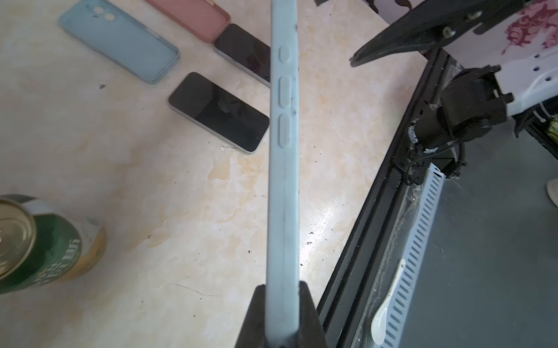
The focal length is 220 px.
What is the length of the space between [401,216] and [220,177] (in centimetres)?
31.3

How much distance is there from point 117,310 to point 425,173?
0.516 m

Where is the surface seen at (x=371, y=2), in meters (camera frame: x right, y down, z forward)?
(0.256, -0.445, 0.610)

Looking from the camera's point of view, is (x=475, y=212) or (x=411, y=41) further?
(x=475, y=212)

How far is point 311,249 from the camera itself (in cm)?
32.7

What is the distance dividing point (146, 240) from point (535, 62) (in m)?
0.542

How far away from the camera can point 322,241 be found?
1.102 ft

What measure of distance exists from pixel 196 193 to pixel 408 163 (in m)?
0.380

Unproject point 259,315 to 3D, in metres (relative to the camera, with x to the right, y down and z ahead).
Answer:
(-0.006, 0.043, 0.072)

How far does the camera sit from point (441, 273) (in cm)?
38.0

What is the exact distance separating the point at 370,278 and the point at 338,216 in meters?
0.098

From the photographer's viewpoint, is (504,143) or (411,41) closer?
(411,41)

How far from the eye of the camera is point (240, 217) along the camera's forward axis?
309mm

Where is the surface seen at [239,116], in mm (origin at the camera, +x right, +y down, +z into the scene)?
(-62, -85, 346)

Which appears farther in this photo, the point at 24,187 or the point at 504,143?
the point at 504,143

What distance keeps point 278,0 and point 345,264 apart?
1.086 ft

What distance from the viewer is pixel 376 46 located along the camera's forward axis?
129 mm

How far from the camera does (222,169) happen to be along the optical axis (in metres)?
0.321

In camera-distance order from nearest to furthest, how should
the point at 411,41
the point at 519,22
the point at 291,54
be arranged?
1. the point at 291,54
2. the point at 411,41
3. the point at 519,22

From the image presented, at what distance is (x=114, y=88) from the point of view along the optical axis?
307mm

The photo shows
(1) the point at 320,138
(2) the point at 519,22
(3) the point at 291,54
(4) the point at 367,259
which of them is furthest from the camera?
(2) the point at 519,22

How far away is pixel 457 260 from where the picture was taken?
1.310 feet

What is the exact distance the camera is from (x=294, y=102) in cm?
7.9
